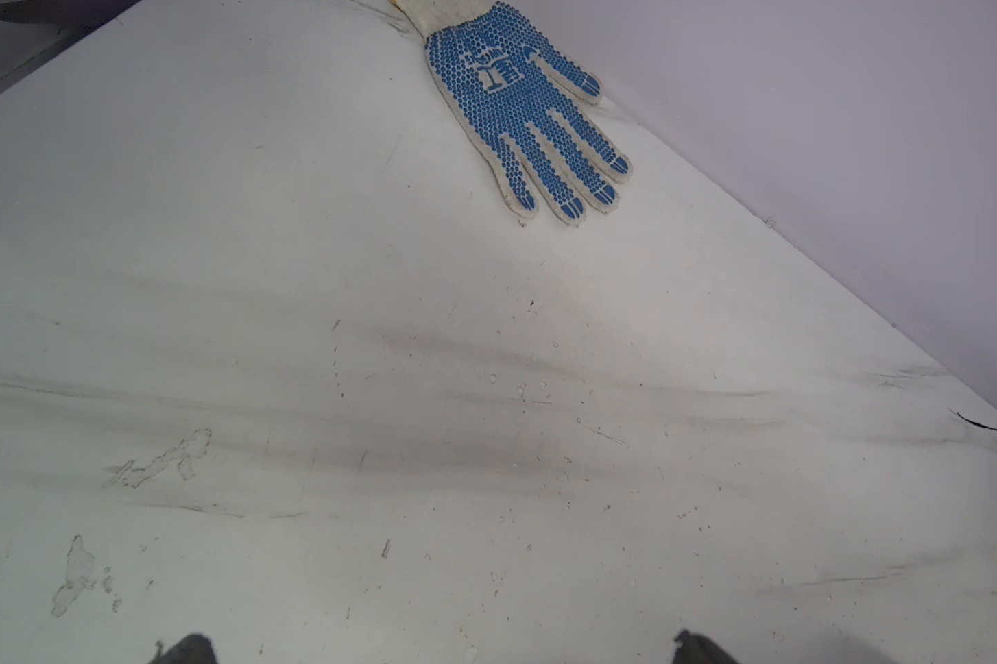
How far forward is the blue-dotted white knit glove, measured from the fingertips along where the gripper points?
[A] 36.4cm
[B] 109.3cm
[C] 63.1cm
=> A
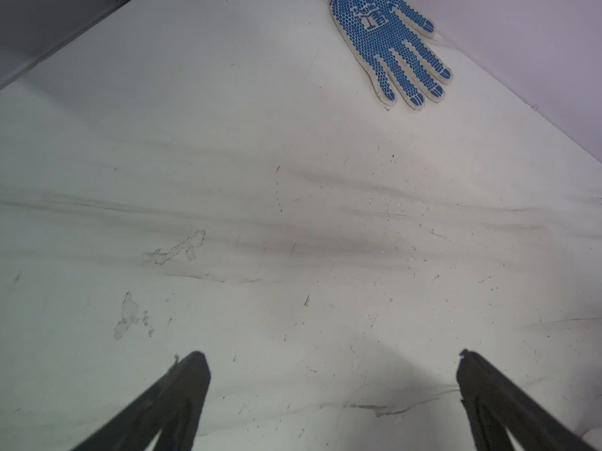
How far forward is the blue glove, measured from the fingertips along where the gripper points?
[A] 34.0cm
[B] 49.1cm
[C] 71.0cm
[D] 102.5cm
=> A
